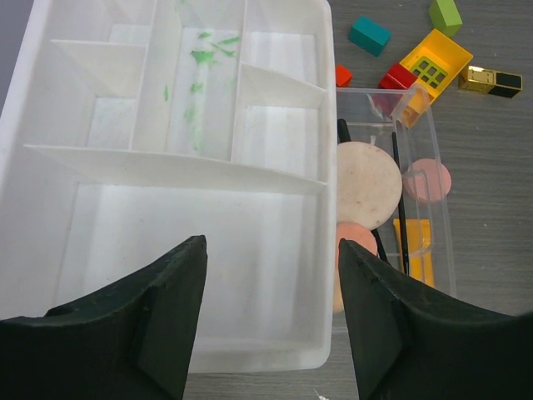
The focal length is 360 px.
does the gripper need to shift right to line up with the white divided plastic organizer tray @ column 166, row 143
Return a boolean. false
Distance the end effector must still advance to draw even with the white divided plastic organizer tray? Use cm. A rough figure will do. 10
